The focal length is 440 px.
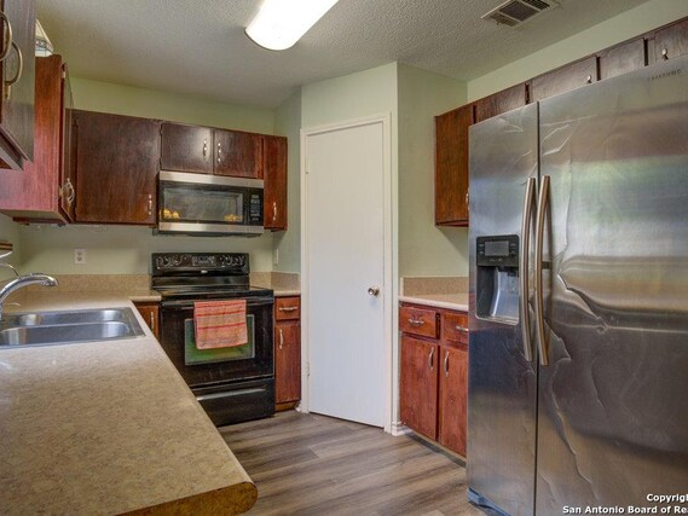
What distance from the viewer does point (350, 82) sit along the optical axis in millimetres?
3008

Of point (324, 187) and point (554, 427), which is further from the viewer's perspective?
point (324, 187)

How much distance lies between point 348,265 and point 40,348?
6.45 ft

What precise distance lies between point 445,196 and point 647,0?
1362 mm

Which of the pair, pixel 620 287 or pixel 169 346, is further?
pixel 169 346

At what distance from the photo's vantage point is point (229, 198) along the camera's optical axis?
10.5ft

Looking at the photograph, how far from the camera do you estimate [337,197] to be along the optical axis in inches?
119

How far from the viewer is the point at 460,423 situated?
2.32 metres

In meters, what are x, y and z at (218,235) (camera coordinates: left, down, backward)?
(0.99, -0.18, -3.46)

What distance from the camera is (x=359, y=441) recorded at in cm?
265

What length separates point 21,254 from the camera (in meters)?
2.93

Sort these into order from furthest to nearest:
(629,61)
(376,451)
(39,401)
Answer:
(376,451) > (629,61) > (39,401)

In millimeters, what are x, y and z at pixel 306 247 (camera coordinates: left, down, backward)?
(268, -78, -3154)

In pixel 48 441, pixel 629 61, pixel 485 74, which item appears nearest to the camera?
pixel 48 441

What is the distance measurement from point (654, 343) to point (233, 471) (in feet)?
4.33

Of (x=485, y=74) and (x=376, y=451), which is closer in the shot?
(x=376, y=451)

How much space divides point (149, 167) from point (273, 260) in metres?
1.19

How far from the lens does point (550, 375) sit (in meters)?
1.61

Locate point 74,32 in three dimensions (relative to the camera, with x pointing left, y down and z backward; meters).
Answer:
(1.48, -1.24, -2.42)

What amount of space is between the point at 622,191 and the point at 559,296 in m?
0.40

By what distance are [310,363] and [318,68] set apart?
6.60 ft

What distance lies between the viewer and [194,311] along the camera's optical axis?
2.83m

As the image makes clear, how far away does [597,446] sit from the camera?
147 cm
